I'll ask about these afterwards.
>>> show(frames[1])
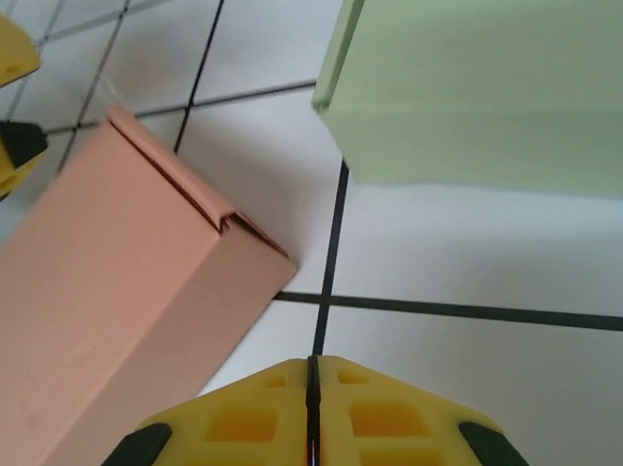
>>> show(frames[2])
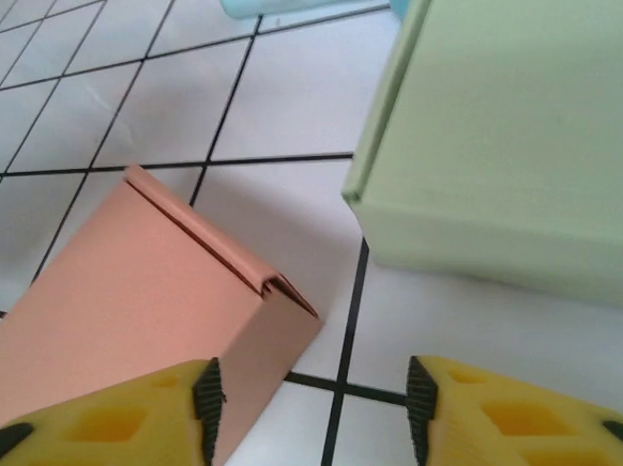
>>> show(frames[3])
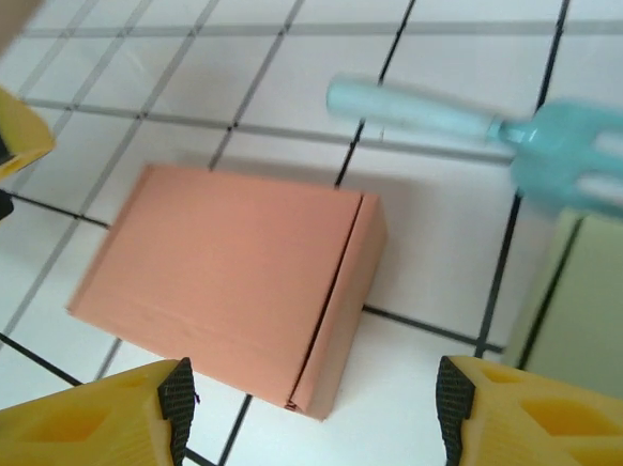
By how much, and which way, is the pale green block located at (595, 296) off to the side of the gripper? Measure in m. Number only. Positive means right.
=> 0.101
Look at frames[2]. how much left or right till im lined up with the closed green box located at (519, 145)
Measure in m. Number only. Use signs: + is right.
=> 0.059
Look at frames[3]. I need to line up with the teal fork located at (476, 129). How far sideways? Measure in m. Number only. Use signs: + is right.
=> 0.089
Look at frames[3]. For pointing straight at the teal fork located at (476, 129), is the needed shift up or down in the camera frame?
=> up
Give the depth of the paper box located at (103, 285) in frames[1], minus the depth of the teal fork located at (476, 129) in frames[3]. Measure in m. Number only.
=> -0.076
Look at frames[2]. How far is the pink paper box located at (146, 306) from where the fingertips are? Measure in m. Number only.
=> 0.080
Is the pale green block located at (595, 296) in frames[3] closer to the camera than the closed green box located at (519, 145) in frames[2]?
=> No.
